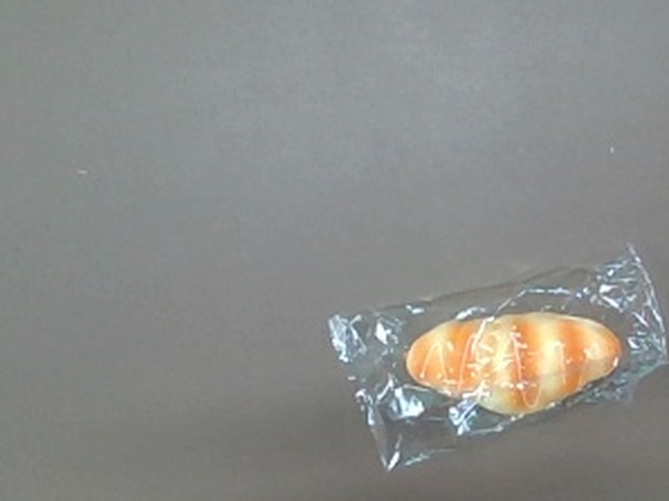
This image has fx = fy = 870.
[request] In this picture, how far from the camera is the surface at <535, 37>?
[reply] Estimated at 53.3 cm.
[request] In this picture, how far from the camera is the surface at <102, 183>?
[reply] Estimated at 56.8 cm.
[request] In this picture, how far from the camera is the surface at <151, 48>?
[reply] Estimated at 56.0 cm.
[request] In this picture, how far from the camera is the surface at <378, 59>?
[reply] Estimated at 54.4 cm.
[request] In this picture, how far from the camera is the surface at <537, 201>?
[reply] Estimated at 53.7 cm.
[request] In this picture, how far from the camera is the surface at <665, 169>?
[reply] Estimated at 52.7 cm.
